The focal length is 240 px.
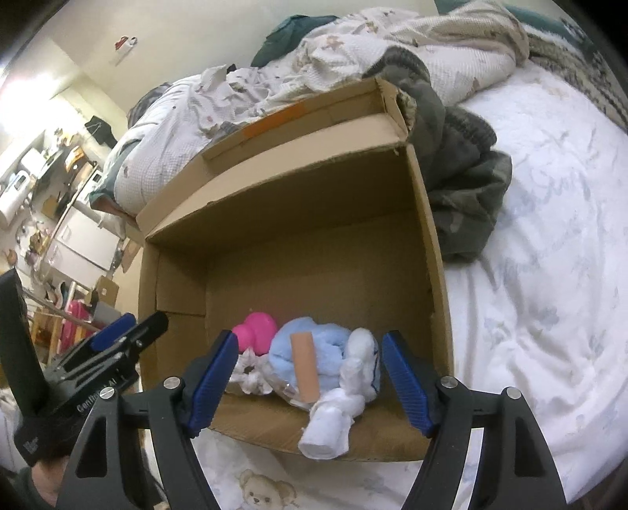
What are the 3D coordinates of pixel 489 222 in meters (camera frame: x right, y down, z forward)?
(0.167, -0.047, 0.180)

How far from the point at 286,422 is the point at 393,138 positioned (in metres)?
0.22

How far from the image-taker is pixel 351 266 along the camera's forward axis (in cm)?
23.0

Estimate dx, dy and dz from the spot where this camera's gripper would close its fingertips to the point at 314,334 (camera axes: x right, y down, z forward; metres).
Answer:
(0.001, 0.012, 0.056)

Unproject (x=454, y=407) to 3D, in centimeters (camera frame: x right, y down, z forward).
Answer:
(4.7, 4.5, 6.0)

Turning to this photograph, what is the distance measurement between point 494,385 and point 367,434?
0.12 meters

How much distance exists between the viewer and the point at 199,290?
0.984 ft

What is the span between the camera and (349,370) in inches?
6.35

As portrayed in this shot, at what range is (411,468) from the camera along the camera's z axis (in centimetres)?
14.4

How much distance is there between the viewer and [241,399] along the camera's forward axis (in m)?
0.23

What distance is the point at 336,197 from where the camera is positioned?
0.19 meters

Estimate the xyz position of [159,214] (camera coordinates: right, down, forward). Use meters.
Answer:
(-0.194, -0.074, 0.256)

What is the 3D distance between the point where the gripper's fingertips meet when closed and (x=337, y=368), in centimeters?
5.2

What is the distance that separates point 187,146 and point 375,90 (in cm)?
43.1

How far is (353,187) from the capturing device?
0.17 meters

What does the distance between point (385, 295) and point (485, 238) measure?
118 mm

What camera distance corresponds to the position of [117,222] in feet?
2.14

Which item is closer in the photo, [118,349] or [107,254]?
[118,349]

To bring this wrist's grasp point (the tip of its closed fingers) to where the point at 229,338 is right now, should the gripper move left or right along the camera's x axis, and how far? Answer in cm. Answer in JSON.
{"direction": "left", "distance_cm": 4.1}

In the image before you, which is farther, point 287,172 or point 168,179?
point 168,179

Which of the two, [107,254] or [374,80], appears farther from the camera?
[107,254]

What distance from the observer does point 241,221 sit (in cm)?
21.7

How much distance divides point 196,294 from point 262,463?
0.23m

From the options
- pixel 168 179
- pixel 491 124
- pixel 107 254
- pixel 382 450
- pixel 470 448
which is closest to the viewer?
pixel 382 450

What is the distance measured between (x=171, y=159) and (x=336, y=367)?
516mm

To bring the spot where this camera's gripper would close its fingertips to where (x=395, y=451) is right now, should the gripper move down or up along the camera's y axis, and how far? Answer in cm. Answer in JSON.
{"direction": "down", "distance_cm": 6.4}

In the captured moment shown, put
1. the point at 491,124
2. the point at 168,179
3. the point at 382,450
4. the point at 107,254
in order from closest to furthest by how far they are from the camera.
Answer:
1. the point at 382,450
2. the point at 491,124
3. the point at 168,179
4. the point at 107,254
